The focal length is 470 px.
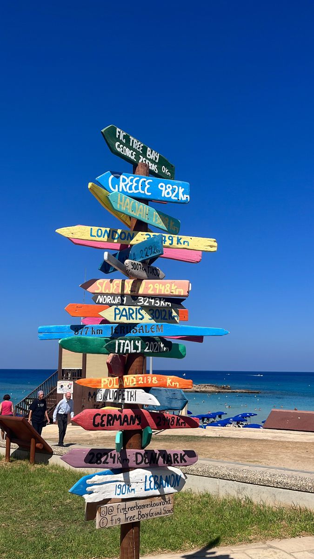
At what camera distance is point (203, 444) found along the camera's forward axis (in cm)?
1237

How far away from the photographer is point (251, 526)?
258 inches

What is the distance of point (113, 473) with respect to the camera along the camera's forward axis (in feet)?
14.7

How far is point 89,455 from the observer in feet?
14.5

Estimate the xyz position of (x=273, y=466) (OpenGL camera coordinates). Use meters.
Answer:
(2.33, -3.73, -9.28)

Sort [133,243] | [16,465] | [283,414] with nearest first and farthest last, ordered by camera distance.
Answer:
1. [133,243]
2. [16,465]
3. [283,414]

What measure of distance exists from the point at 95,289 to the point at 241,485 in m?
4.73

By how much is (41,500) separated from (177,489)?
4.24 meters

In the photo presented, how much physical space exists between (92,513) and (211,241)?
319 centimetres

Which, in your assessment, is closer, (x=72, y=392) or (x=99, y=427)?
(x=99, y=427)

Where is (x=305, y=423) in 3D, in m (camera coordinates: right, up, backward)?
(4.95, -4.79, -15.48)

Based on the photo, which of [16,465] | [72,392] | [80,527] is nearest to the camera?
[80,527]

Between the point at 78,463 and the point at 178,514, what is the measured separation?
3499 mm

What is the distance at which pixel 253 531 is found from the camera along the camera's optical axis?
21.0 ft

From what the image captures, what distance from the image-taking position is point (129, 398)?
15.3 feet

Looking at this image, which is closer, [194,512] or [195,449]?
[194,512]

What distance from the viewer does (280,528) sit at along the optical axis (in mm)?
6406

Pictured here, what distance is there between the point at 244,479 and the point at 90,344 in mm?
4503

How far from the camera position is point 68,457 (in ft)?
14.2

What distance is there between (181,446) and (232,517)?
5.06 metres

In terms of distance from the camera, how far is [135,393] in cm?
466

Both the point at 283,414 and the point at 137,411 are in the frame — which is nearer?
the point at 137,411

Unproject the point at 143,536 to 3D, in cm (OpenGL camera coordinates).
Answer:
(-18, -344, -622)
